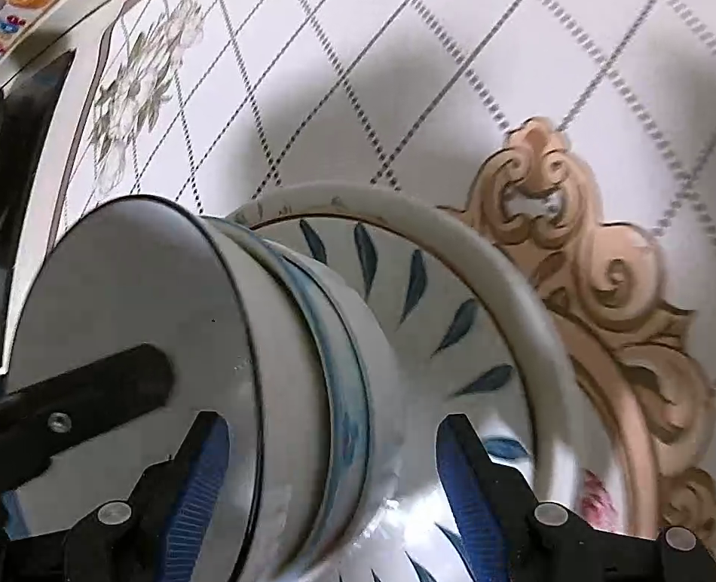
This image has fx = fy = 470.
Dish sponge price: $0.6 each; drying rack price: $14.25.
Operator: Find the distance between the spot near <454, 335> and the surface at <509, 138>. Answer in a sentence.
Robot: The 3D distance between the spot near <454, 335> and the surface at <509, 138> comes to 9.3 cm.
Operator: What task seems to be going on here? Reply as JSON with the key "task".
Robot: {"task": "handling stacked dishes with a gripper"}
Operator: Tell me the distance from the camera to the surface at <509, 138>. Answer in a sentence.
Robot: The camera is separated from the surface at <509, 138> by 18.3 cm.
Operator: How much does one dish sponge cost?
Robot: One dish sponge costs $0.6.
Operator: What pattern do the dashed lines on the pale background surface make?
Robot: The dashed lines cross to make a diamond-shaped lattice.
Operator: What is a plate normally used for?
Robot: Holding or serving food
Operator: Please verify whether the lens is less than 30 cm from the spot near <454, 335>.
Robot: Yep.
